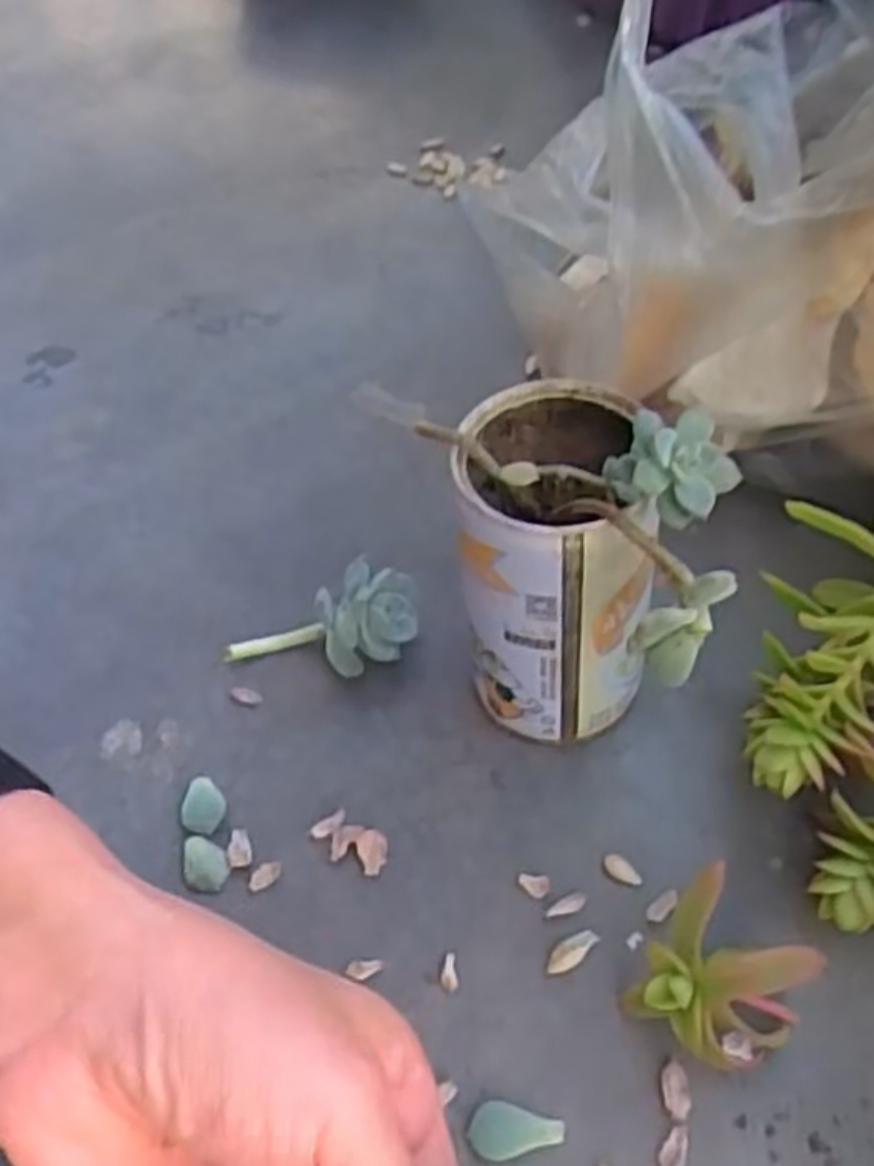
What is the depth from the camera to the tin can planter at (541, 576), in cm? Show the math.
Opposite edges: (534, 381), (577, 740)
True size across the line of sight ~ 12.7 cm
Size in the image = sqrt((577 - 534)**2 + (740 - 381)**2) = 362 px
Focal length ~ 1060 px
Depth = focal length * true size / size in the image = 1060 * 12.7 / 362 = 37.2 cm
